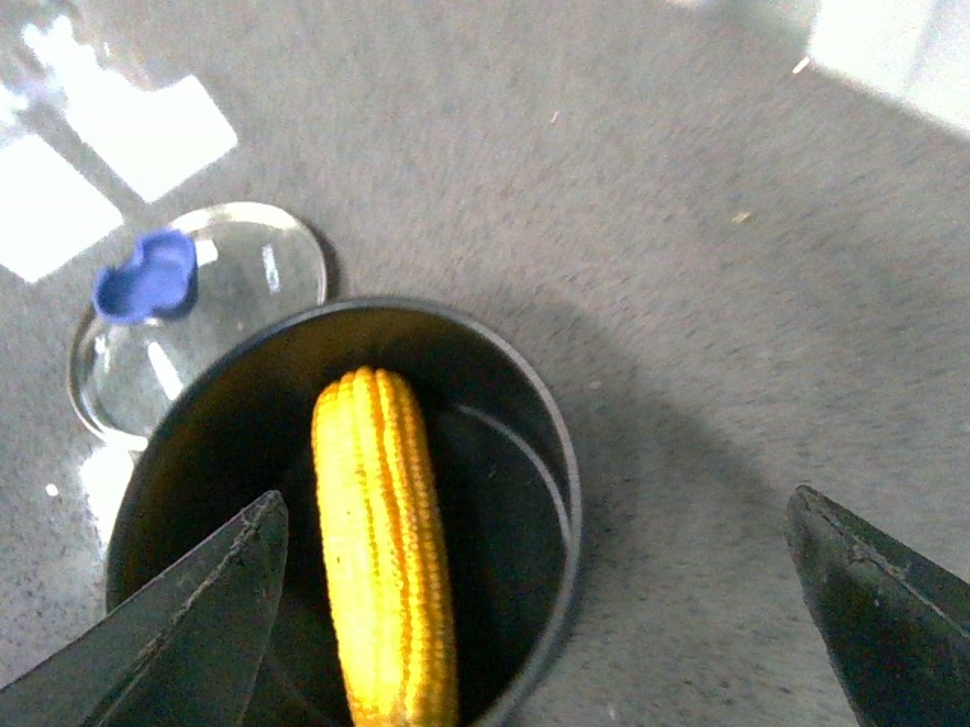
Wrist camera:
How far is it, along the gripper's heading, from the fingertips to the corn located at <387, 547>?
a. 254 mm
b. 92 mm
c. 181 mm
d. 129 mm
b.
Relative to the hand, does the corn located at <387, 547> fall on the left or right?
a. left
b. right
a.
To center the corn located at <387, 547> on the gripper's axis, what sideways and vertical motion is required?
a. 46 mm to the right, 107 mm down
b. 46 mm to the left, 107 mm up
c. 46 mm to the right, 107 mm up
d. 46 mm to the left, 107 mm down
d.
